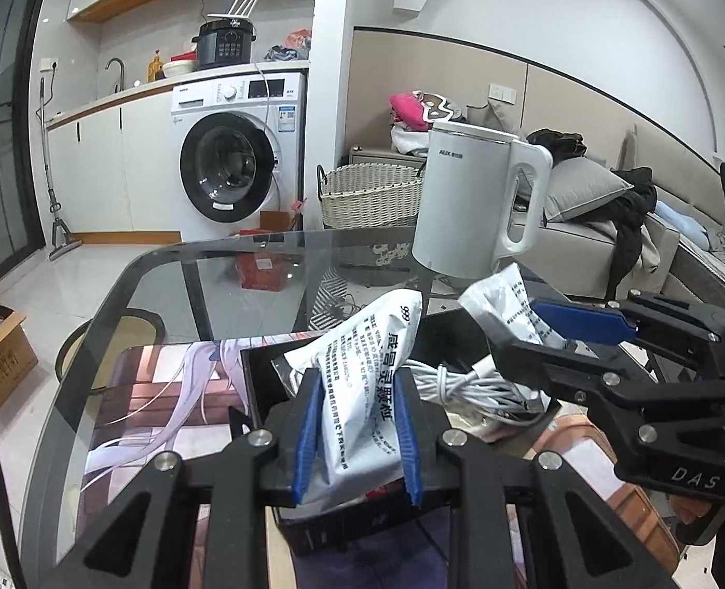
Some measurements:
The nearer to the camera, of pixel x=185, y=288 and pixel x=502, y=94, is pixel x=185, y=288.
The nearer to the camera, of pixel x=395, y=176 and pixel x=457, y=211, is pixel x=457, y=211.
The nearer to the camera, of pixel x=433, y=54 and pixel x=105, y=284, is pixel x=105, y=284.
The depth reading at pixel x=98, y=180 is 1.29 m.
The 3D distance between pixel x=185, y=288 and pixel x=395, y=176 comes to 1.11 m.
